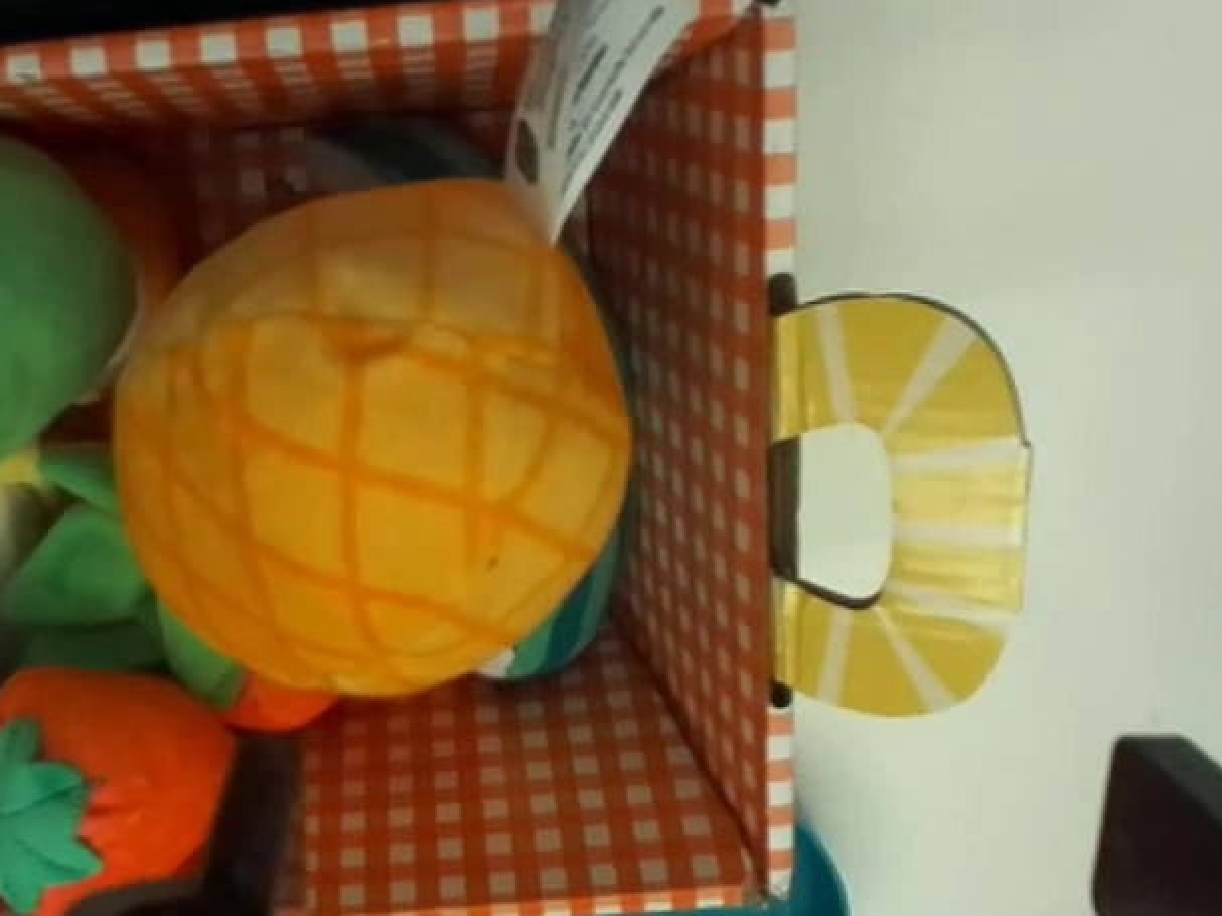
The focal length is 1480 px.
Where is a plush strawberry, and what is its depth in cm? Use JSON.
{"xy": [93, 761], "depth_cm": 28.9}
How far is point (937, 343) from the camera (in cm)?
24.1
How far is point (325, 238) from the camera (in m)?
0.23
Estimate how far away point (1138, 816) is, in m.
0.15
